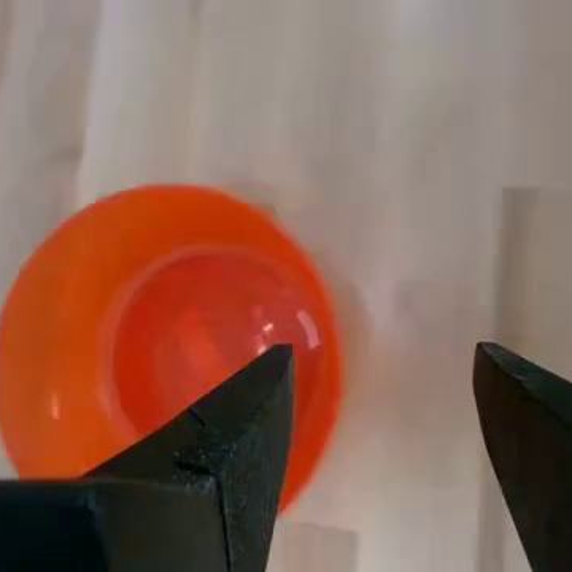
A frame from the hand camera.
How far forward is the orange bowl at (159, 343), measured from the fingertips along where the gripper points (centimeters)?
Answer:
That'd be 9.3 cm.
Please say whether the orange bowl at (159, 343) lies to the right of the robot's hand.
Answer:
no
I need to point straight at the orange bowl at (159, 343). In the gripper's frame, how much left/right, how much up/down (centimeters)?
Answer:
Move the gripper 8.6 cm to the left and 4.1 cm down.
